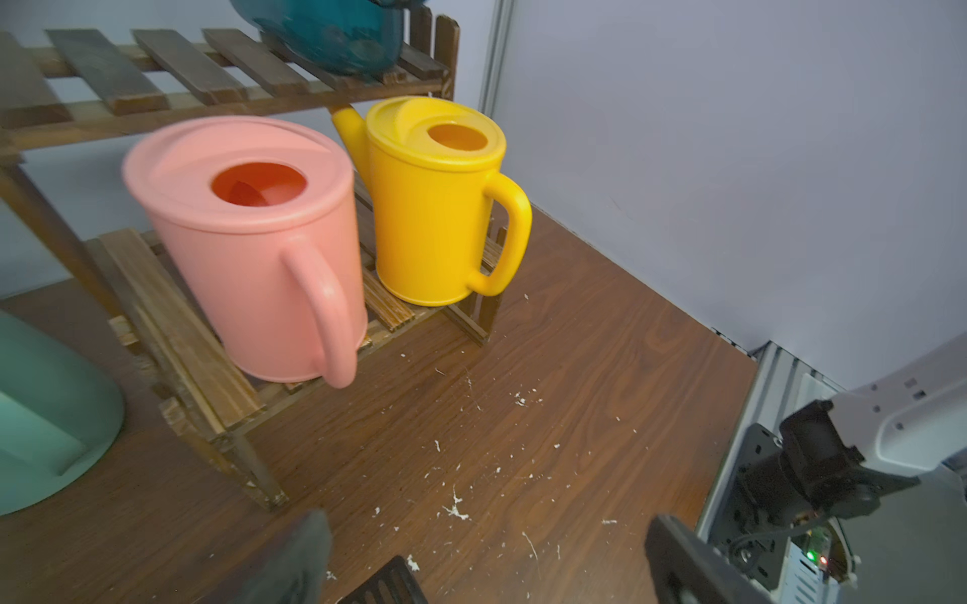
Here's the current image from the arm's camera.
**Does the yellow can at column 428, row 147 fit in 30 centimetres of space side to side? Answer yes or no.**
Yes

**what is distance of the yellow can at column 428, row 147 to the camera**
22.1 centimetres

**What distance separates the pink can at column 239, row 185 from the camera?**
17.6 centimetres

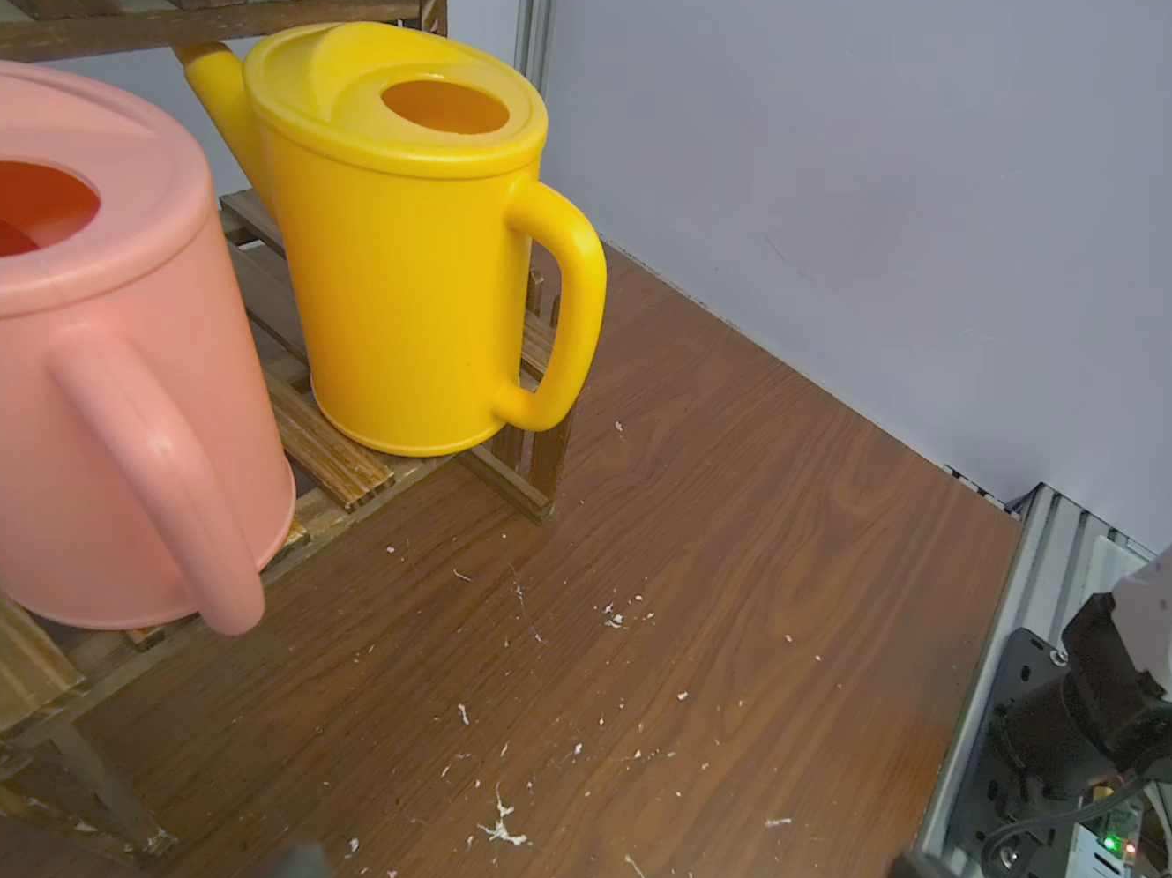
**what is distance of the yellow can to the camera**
18.6 centimetres

